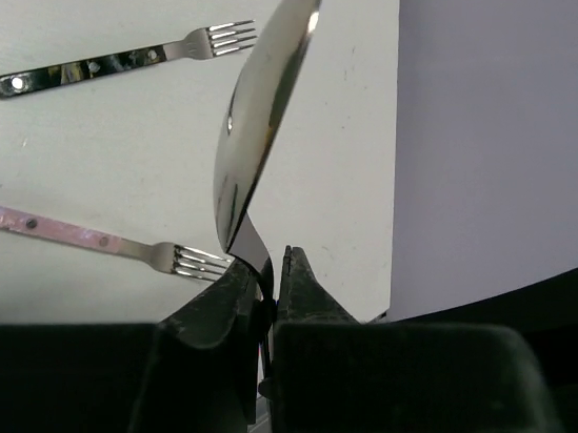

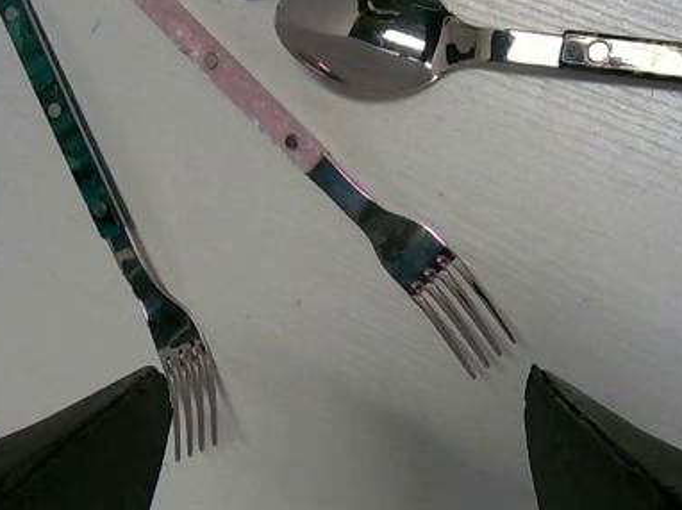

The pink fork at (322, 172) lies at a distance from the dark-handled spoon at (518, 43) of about 85 mm.
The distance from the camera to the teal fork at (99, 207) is 301 mm.
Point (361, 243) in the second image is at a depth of 275 mm.
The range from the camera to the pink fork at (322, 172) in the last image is 271 mm.
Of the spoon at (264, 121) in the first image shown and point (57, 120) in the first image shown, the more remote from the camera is point (57, 120) in the first image shown.
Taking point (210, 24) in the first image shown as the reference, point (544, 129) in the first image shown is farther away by 286 mm.
